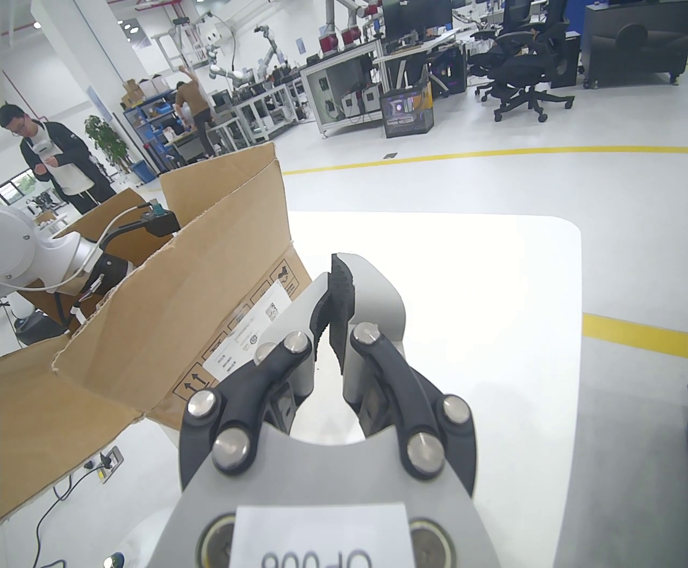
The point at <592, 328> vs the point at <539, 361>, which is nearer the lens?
the point at <539, 361>
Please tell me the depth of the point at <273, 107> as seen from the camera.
185 in
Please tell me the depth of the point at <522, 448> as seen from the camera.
9 in
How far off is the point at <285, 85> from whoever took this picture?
174 in
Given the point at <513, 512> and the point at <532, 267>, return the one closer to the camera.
the point at <513, 512>
